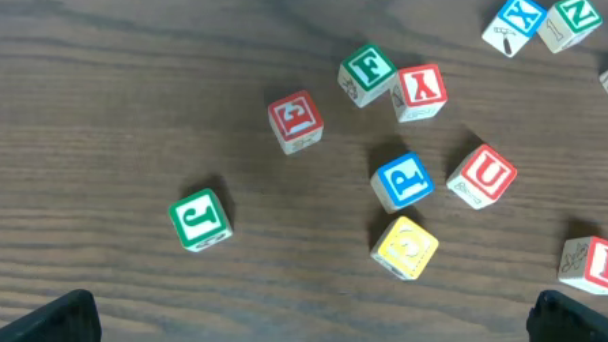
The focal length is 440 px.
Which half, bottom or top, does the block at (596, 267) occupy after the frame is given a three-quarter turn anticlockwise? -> Bottom.
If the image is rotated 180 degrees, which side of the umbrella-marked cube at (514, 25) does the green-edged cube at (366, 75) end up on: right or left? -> Right.
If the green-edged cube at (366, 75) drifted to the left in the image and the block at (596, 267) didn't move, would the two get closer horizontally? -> No.
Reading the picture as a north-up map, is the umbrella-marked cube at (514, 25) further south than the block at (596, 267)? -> No.
